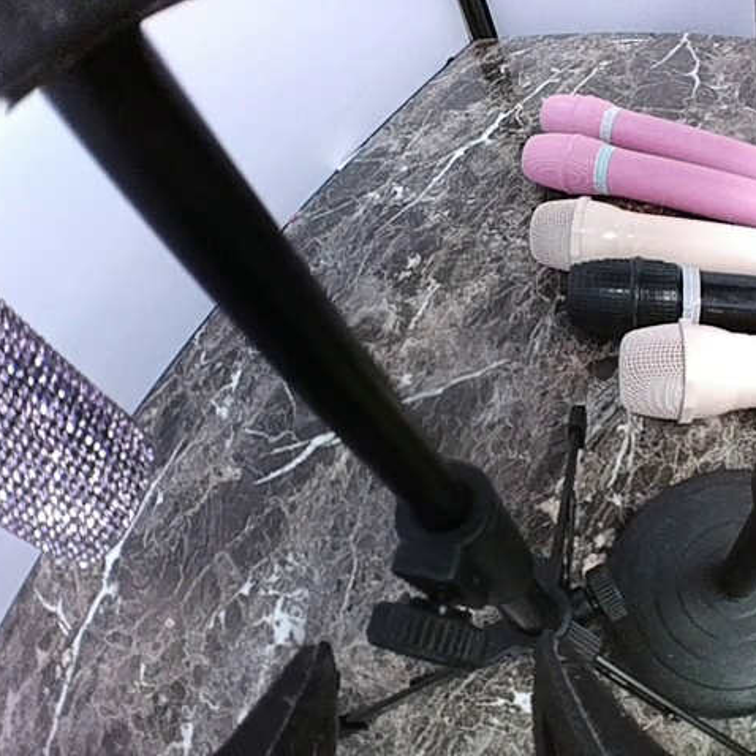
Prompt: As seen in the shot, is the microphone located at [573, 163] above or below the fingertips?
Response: Above.

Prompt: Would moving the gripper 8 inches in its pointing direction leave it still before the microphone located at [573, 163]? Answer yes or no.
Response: Yes.

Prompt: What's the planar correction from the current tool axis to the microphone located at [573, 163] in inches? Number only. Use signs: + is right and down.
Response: +4.0, -3.2

